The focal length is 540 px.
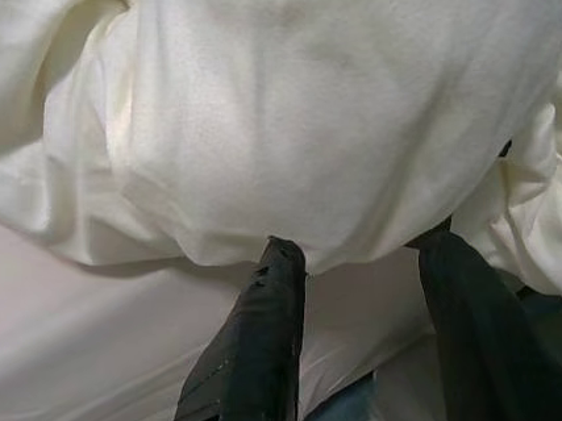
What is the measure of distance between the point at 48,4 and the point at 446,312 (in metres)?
0.126

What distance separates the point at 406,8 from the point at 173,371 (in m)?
0.196

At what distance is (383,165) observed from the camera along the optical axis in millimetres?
109

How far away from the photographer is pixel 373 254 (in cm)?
13.4

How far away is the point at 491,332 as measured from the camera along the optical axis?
0.236ft

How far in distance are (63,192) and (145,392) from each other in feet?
0.350

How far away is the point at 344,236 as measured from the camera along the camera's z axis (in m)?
0.123

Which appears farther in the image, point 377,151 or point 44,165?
point 44,165

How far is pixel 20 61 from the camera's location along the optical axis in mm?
149

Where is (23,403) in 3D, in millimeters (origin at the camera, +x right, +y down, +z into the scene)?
(-102, 77, 216)

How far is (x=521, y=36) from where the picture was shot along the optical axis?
0.096 meters

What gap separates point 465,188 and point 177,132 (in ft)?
0.222

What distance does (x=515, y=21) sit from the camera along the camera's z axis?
0.094 meters

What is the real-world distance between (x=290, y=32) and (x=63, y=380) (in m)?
0.179

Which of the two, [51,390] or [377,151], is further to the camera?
[51,390]

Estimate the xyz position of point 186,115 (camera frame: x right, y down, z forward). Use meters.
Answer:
(-0.020, -0.020, 0.114)

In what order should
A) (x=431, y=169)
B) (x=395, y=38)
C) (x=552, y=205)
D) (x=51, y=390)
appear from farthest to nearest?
1. (x=51, y=390)
2. (x=552, y=205)
3. (x=431, y=169)
4. (x=395, y=38)

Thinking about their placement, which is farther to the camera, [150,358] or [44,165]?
[150,358]

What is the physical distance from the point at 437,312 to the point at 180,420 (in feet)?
0.148

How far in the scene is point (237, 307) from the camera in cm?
8.5

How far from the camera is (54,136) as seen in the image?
0.162 metres

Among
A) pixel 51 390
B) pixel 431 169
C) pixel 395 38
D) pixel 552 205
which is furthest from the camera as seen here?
pixel 51 390

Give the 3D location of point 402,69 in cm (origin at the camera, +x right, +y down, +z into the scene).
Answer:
(2.2, -2.6, 9.5)
